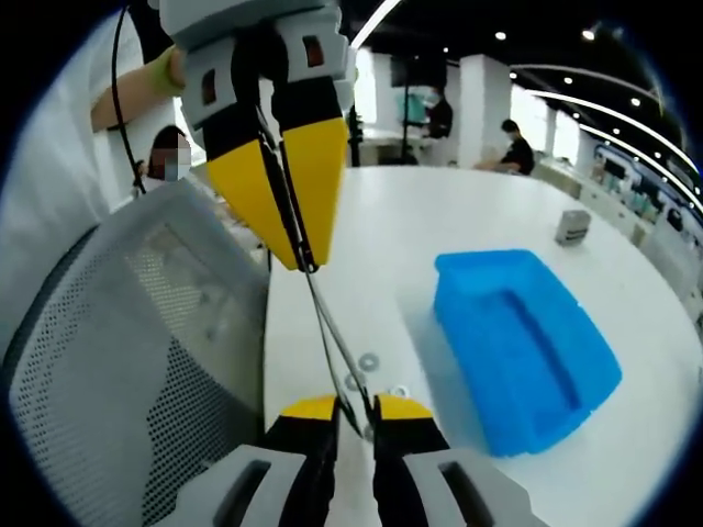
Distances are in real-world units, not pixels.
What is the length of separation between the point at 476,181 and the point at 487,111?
3174mm

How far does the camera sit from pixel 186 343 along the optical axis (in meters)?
0.158

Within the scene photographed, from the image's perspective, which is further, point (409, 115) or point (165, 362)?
point (409, 115)

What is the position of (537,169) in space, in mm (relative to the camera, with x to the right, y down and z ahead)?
(2404, -1455, 2085)

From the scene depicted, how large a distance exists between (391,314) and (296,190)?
0.544ft

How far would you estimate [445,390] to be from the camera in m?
0.149

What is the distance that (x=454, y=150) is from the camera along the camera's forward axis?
11.802ft

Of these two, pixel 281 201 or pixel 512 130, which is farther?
pixel 512 130

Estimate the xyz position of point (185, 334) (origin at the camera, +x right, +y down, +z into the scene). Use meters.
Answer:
(-0.148, 0.047, 0.160)

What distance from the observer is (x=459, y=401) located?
0.461 feet

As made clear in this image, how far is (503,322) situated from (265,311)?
0.820 ft

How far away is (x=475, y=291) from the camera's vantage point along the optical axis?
213mm

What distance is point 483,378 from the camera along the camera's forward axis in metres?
0.126

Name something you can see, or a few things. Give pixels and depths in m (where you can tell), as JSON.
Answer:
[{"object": "blue container", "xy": [501, 418], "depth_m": 0.100}, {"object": "thin metal tweezers", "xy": [339, 338]}]

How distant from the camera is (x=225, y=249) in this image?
0.706 ft

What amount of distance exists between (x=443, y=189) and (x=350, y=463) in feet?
1.848

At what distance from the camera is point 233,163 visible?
0.060 metres

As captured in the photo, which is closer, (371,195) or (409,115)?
(371,195)
